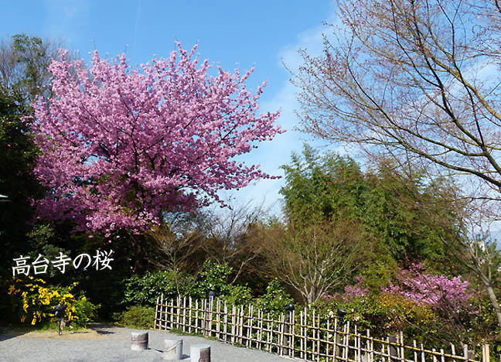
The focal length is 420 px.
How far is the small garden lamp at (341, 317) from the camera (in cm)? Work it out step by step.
Edges: (341, 308), (341, 325)
Physical size ≈ 28.1 cm
Size in the image = 325 - 308 = 17 px
Distance = focal length · physical size / size in the image = 420 · 28.1 / 17 = 694.2 cm
